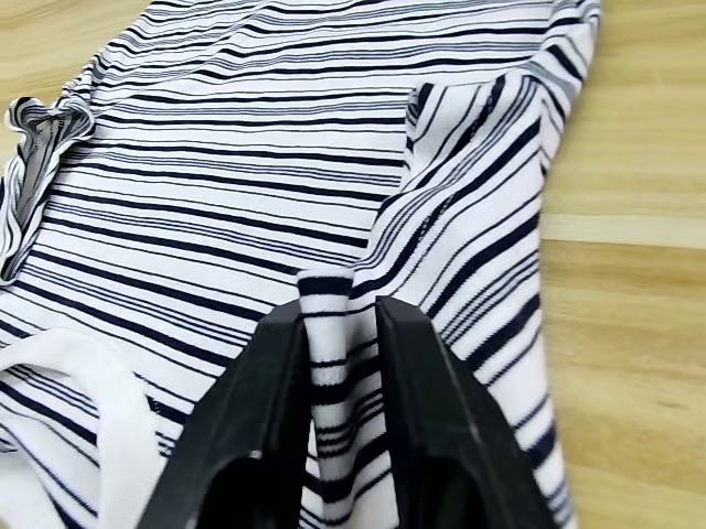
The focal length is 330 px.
distance camera to pixel (105, 460) - 13.5 centimetres
distance from camera to pixel (233, 391) - 6.0 centimetres
farthest of pixel (212, 234) and pixel (554, 94) - Pixel (212, 234)
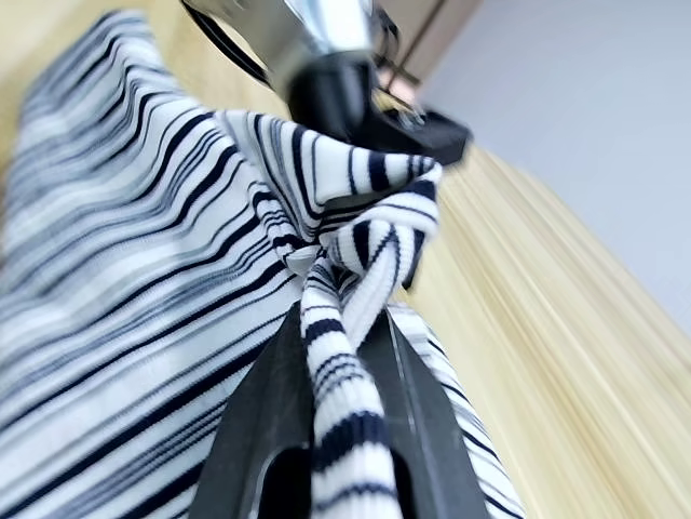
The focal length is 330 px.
distance camera to pixel (92, 165) - 17.0 centimetres
distance from camera to pixel (90, 238) - 14.6 centimetres
farthest of pixel (54, 497) and pixel (284, 42) - Pixel (284, 42)
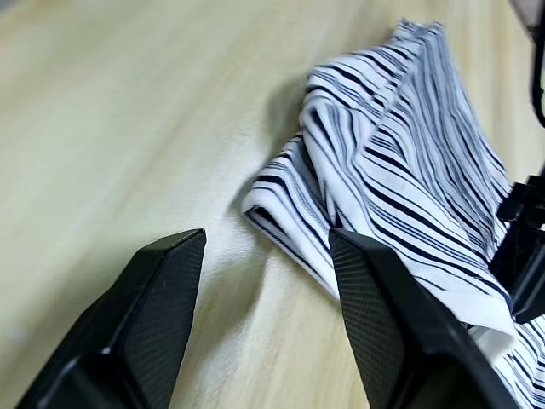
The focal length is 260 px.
distance camera to pixel (450, 162) - 23.3 centimetres
distance from camera to pixel (247, 179) - 13.5 centimetres
farthest of pixel (352, 39) and pixel (408, 259) - Pixel (352, 39)
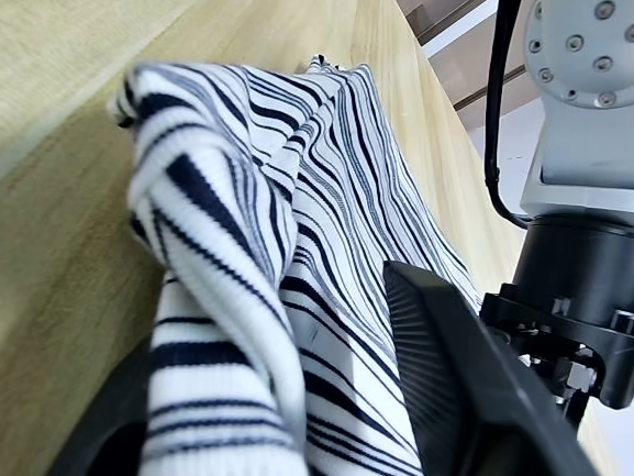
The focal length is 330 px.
distance camera to pixel (126, 225) - 9.0 centimetres
distance from camera to pixel (593, 228) - 13.9 centimetres
farthest of pixel (32, 143) and pixel (178, 41) - Pixel (178, 41)
